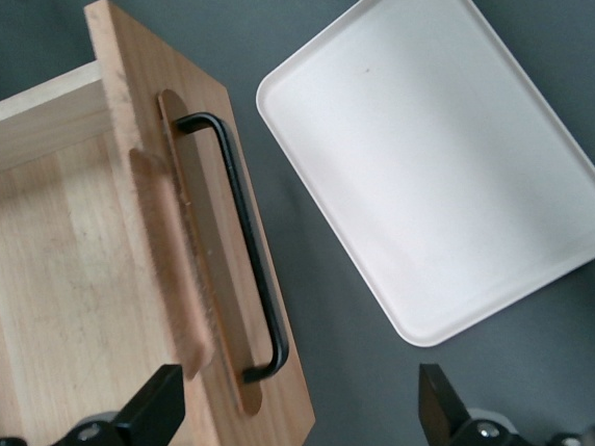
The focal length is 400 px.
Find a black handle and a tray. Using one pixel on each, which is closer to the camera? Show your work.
Black handle: at (193, 123), depth: about 23.8 cm
Tray: at (461, 197), depth: about 45.7 cm
Comparison: 23.8 < 45.7
Answer: black handle
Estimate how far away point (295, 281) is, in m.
0.510
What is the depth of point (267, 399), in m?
0.265
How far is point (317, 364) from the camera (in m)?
0.505
